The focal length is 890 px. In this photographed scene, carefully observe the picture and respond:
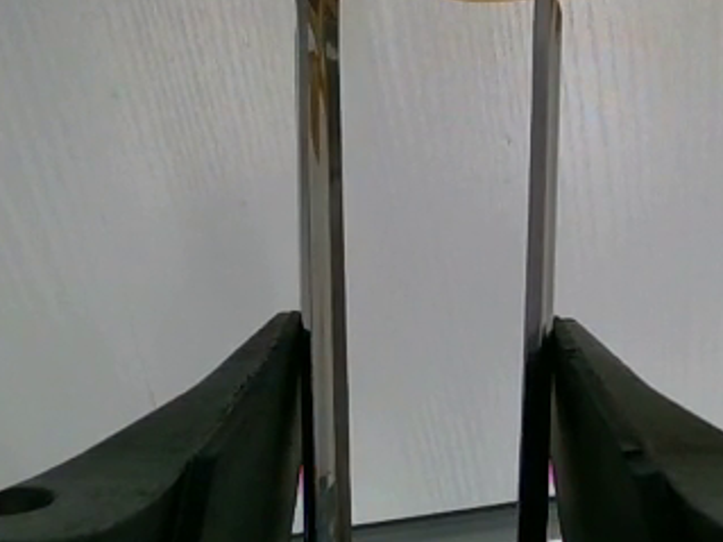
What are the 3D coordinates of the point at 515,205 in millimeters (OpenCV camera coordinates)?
(54, -23, 302)

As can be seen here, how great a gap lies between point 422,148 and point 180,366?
0.124m

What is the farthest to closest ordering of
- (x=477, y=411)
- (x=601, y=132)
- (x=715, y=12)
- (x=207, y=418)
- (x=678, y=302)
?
(x=477, y=411), (x=678, y=302), (x=601, y=132), (x=715, y=12), (x=207, y=418)

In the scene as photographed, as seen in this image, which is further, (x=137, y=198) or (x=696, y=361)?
(x=696, y=361)

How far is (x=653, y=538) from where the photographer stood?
0.249 feet

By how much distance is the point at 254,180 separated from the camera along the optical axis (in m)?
0.299

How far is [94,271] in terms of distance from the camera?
31.7cm

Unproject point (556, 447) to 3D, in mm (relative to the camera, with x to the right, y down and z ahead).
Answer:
(31, 28, 141)

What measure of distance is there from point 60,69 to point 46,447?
0.155m

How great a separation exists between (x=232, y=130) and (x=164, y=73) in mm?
27

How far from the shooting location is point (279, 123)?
0.946 ft

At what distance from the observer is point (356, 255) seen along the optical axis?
1.028ft

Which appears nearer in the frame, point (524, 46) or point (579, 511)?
point (579, 511)

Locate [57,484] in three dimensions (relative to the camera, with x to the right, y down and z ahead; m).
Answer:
(-0.026, 0.019, 0.081)

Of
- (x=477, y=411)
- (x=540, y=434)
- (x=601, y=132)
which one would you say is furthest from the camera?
(x=477, y=411)

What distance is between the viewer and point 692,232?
307mm

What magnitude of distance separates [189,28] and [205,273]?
0.087m

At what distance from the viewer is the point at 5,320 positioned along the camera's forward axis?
0.328 meters

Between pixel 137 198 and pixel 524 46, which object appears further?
pixel 137 198

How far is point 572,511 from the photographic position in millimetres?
121

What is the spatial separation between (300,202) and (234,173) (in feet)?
0.078

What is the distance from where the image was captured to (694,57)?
10.81 inches

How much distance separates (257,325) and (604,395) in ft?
0.770
